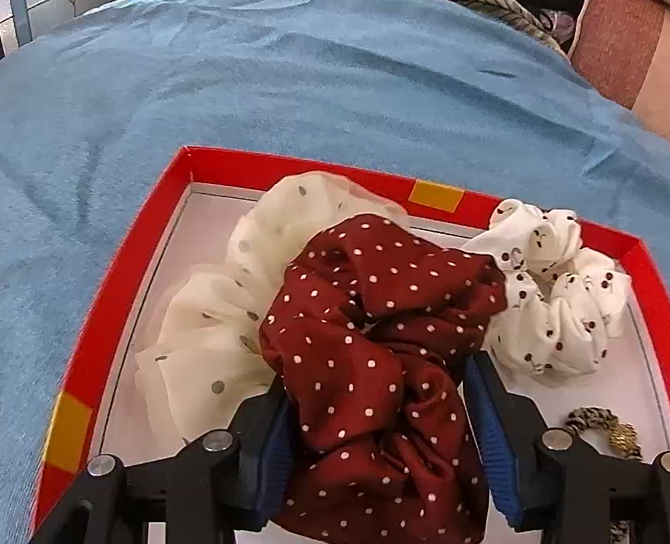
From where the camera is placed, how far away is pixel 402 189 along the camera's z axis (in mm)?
194

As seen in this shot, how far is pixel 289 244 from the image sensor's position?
5.83 inches

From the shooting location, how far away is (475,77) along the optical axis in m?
0.343

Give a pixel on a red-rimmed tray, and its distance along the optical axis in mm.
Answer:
[123, 270], 147 mm

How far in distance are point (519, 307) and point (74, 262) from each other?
8.04 inches

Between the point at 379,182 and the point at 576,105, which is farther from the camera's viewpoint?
the point at 576,105

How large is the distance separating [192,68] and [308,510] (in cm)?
31.8

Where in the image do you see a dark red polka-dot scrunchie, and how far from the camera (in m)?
[386, 343], 0.104 m

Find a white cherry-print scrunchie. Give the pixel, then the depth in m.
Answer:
(558, 303), 0.151 m

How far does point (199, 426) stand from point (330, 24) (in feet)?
1.310

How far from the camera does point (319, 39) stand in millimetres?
329

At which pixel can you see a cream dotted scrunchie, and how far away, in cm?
(233, 303), 13.1 cm

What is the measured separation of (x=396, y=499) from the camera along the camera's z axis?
3.46 inches

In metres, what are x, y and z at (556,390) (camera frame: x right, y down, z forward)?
(0.098, 0.055, 0.158)

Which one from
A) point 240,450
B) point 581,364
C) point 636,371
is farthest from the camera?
point 636,371

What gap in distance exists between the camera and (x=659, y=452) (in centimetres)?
14.0

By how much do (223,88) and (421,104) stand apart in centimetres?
15.3

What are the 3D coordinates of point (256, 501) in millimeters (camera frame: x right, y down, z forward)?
(-16, 43, 68)

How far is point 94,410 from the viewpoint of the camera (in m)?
0.126

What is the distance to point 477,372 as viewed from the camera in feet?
0.334

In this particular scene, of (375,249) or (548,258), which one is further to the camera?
(548,258)
